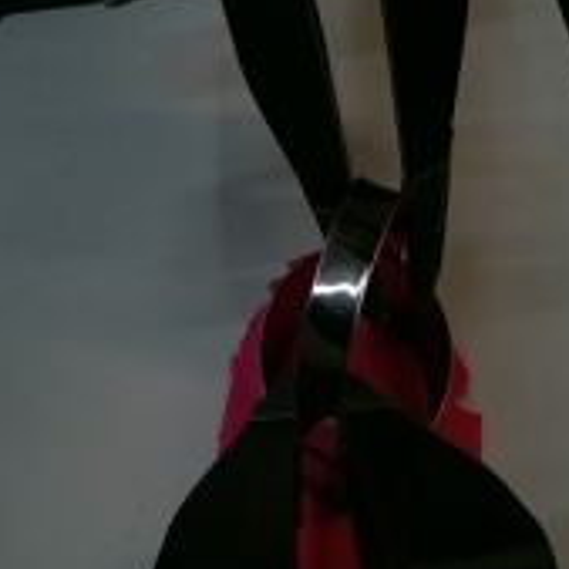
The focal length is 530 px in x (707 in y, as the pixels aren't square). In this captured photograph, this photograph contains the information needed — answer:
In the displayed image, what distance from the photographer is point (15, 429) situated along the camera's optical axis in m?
0.16

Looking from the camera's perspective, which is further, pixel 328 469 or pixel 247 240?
pixel 247 240

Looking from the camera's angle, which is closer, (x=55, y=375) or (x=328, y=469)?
(x=328, y=469)

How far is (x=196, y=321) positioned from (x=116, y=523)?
0.05 m

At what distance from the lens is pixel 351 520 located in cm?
12.5

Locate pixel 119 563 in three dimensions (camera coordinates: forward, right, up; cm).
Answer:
(14.3, -4.5, -5.7)

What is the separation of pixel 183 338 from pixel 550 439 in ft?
0.37

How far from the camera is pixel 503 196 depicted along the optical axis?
17.4 cm

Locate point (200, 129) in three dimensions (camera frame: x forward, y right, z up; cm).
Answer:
(19.3, -2.9, 4.1)

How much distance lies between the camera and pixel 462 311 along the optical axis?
6.36 inches

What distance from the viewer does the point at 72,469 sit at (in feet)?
0.50

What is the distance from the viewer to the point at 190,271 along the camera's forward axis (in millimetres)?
174

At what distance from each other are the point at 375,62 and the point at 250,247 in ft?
0.24

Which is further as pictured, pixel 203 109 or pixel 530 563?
pixel 203 109

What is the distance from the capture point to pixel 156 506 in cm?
14.8

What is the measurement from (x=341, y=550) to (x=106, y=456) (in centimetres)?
7.2

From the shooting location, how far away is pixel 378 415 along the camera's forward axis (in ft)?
0.36
